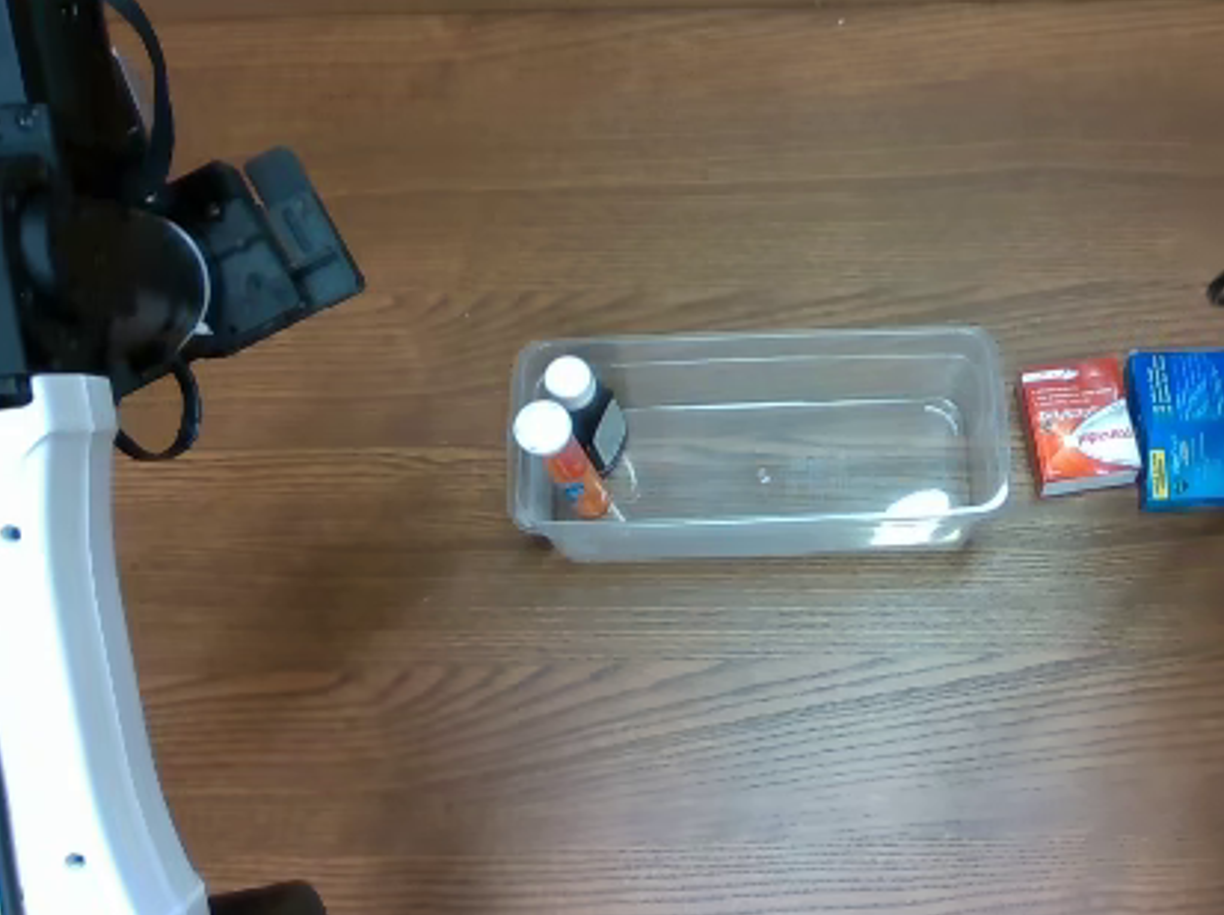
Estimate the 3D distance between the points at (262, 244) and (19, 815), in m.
0.254
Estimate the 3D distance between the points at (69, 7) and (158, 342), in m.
0.119
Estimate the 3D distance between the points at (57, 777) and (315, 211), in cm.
27.1
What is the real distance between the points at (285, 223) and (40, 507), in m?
0.223
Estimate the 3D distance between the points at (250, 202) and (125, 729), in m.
0.231
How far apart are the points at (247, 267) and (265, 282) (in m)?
0.009
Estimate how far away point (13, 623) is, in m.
0.367
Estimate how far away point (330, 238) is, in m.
0.564
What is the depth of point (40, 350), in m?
0.369
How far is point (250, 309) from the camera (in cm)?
54.3
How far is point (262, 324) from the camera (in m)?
0.544
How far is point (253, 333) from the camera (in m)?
0.548
